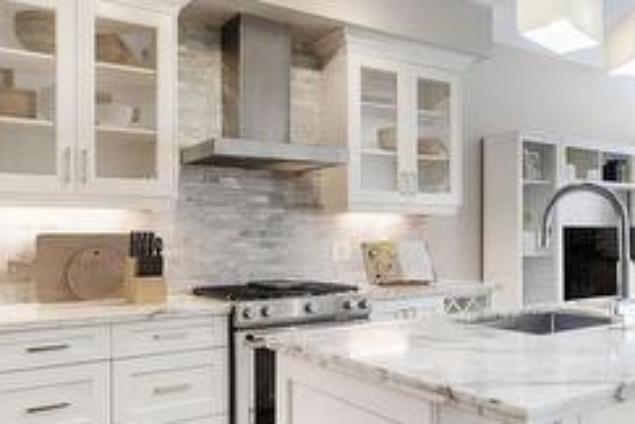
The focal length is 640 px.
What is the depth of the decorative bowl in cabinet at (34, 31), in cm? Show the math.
Opposite edges: (34, 8), (34, 52)
Real size ≈ 19.0 cm
Size in pixels = 52 - 8 = 44 px
Depth = focal length × real size / size in pixels = 640 × 19.0 / 44 = 276.4 cm
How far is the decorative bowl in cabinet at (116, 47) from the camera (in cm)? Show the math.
Opposite edges: (94, 48), (135, 48)
Real size ≈ 19.3 cm
Size in pixels = 135 - 94 = 41 px
Depth = focal length × real size / size in pixels = 640 × 19.3 / 41 = 301.3 cm
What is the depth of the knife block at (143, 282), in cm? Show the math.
Opposite edges: (140, 259), (140, 304)
Real size ≈ 20.5 cm
Size in pixels = 304 - 259 = 45 px
Depth = focal length × real size / size in pixels = 640 × 20.5 / 45 = 291.6 cm
